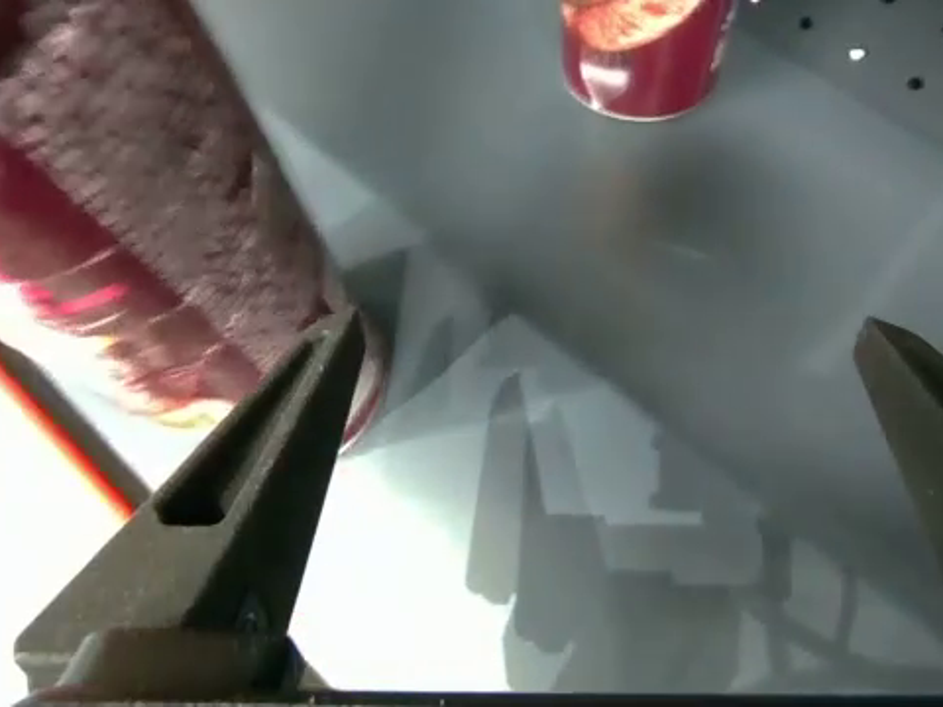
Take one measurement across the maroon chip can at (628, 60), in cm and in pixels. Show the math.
True size ~ 5.9 cm
Edges: (564, 60), (720, 60)
Size in pixels = 720 - 564 = 156 px
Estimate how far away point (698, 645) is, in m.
0.18
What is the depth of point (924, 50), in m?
0.23
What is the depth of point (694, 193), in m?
0.25
